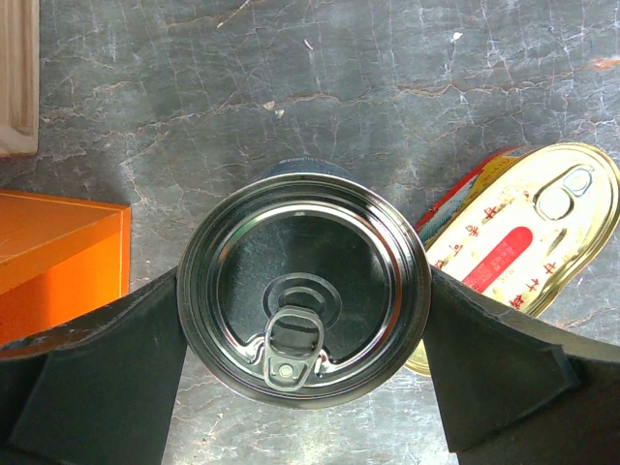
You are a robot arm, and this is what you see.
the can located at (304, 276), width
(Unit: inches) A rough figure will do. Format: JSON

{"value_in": 3}

